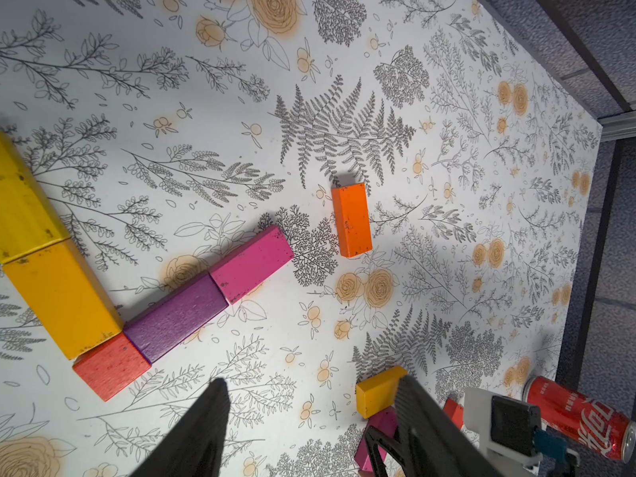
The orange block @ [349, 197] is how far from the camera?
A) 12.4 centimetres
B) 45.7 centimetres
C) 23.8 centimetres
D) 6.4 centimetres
C
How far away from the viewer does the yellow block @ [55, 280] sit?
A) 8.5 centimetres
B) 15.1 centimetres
B
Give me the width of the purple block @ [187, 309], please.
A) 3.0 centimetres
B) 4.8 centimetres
A
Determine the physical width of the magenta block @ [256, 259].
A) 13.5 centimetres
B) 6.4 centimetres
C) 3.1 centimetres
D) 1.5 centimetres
C
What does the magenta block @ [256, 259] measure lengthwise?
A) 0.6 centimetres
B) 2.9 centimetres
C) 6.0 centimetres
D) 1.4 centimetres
C
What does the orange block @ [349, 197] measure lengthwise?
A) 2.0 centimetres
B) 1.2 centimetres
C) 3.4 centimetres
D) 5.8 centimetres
D
